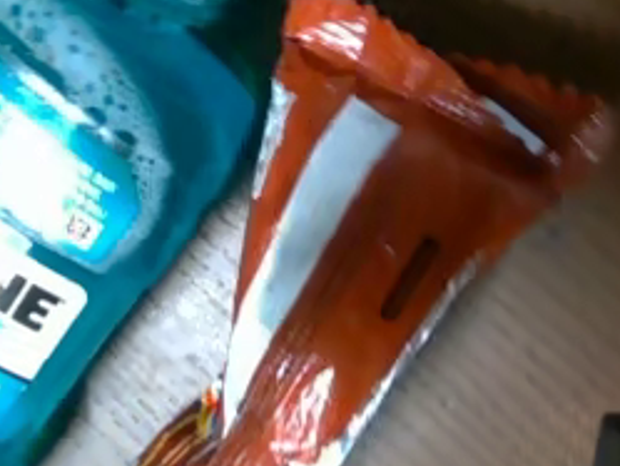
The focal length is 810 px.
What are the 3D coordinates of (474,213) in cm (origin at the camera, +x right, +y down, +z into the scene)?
(2.3, -0.3, 11.7)

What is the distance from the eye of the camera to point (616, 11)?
4.79 inches

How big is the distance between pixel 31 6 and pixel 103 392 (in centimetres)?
8.5

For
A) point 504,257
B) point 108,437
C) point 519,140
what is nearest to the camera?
point 519,140

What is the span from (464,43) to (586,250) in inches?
1.50

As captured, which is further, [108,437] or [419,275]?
[108,437]

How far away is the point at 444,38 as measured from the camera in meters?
0.130

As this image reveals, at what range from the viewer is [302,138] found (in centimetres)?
11.9

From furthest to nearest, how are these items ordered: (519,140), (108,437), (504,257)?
(108,437), (504,257), (519,140)

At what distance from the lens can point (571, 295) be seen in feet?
0.437

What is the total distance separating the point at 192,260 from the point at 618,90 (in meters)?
0.080

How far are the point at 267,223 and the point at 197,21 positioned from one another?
35mm

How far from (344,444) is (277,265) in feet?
0.101

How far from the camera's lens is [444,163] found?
0.381 ft

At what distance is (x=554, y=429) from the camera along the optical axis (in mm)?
140

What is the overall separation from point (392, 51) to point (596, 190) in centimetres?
4.0

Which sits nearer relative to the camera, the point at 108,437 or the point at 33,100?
the point at 33,100

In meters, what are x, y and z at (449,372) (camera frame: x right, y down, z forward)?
(0.024, 0.024, 0.143)

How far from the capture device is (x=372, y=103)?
0.117 metres

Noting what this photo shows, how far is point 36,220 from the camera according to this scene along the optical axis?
0.404 ft

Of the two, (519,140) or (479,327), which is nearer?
(519,140)

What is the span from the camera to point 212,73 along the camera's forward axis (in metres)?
0.129

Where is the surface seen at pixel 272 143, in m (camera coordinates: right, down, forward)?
(-0.006, -0.014, 0.121)
